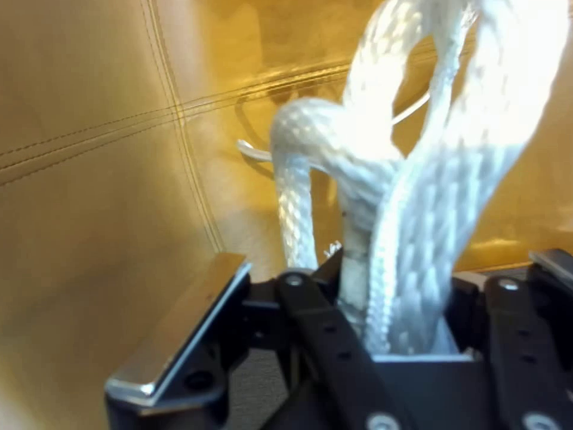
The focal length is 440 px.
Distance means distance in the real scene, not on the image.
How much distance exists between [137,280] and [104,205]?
5.6 cm

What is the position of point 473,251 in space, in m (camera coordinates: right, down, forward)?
(0.187, 0.036, 0.442)

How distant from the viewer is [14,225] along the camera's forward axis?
0.691ft

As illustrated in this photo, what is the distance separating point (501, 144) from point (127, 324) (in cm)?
24.1

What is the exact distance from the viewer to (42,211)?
0.229 m

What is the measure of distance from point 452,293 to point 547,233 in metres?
0.376

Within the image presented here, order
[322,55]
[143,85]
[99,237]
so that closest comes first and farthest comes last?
1. [99,237]
2. [143,85]
3. [322,55]

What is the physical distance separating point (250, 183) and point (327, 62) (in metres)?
0.129

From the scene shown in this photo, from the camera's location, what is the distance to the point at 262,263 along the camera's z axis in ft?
1.395

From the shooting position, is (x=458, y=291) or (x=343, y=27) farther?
(x=343, y=27)

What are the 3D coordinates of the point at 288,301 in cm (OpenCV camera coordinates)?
(0.1, 2.2, 11.3)

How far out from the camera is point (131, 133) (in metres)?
0.321

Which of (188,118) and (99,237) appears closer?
(99,237)

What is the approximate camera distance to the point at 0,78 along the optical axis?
21.1 cm

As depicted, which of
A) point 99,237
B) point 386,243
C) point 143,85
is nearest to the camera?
point 386,243

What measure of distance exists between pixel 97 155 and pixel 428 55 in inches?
11.42

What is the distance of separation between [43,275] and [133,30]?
20.3 centimetres

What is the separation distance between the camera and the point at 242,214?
417mm

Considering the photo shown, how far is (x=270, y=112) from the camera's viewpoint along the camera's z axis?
397 millimetres

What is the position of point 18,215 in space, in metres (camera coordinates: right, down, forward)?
(-0.132, 0.000, 0.214)

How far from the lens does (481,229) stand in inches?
17.14

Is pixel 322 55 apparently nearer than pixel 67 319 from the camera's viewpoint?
No

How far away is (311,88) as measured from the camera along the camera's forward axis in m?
0.393
